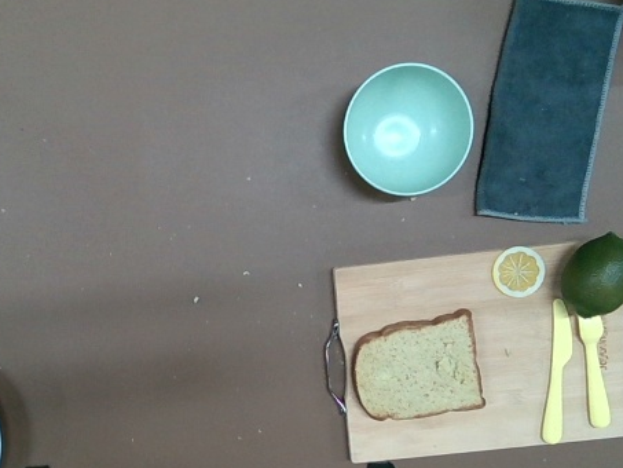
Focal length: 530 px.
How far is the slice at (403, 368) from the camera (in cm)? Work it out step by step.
True size: about 14.1 cm
Endpoints: (354, 377), (475, 357)
Size in the image = sqrt((475 - 354)^2 + (377 - 357)^2) = 123 px
Depth = focal length * true size / size in the image = 530 * 14.1 / 123 = 60.8 cm
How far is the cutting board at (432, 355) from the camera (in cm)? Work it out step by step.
True size: about 23.5 cm
Endpoints: (346, 364), (550, 344)
Size in the image = sqrt((550 - 346)^2 + (364 - 344)^2) = 205 px
Depth = focal length * true size / size in the image = 530 * 23.5 / 205 = 60.8 cm
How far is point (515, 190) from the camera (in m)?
0.594
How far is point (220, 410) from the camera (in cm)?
64.1
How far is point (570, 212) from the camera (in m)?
0.596
